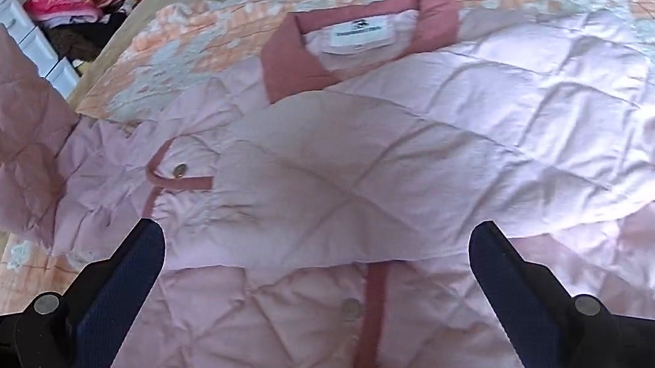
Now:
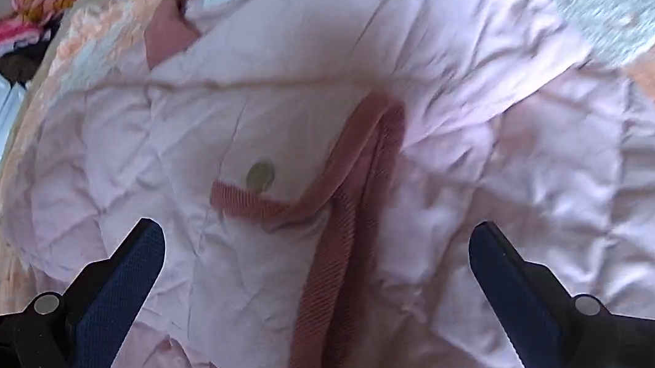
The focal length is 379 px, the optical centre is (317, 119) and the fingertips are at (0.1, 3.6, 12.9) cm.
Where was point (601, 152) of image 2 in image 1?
out of view
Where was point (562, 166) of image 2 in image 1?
out of view
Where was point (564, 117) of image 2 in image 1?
out of view
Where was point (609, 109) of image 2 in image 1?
out of view
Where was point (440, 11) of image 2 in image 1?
[597, 120]
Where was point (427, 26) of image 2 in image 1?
[587, 131]
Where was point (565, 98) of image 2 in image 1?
out of view
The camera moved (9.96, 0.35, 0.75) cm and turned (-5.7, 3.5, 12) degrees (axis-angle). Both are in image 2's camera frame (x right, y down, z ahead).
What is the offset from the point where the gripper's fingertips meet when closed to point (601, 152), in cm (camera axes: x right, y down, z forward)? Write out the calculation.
Same point in image 1: out of view, so can't triangulate
Estimated depth ≈ 14.0 cm
Right of the camera ≈ 13.3 cm
Down from the camera ≈ 1.6 cm
From the fingertips = (right, down, depth) − fingertips = (13.3, 1.6, 14.0) − (0.1, 3.6, 12.9) = (13.2, -2.0, 1.1) cm
Between the fingers? no
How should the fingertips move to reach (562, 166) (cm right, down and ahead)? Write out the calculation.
Same point in image 1: out of view, so can't triangulate
Estimated depth ≈ 14.8 cm
Right of the camera ≈ 11.4 cm
Down from the camera ≈ 2.2 cm
From the fingertips = (right, down, depth) − fingertips = (11.4, 2.2, 14.8) − (0.1, 3.6, 12.9) = (11.3, -1.4, 1.9) cm
Between the fingers? no
